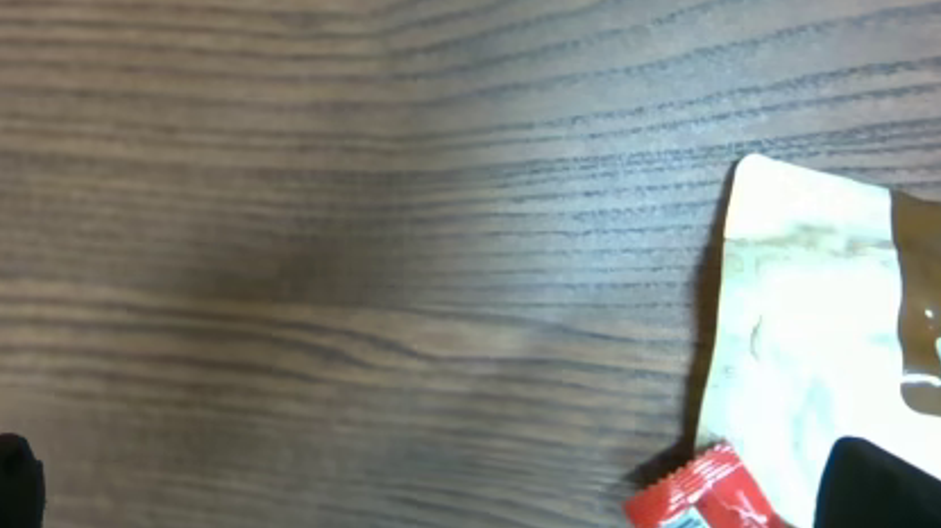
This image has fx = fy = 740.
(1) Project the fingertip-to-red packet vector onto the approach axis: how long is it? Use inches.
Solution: 2.7
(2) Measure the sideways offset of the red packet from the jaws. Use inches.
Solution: right 3.0
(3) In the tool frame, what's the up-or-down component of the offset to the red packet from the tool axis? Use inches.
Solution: down 3.4
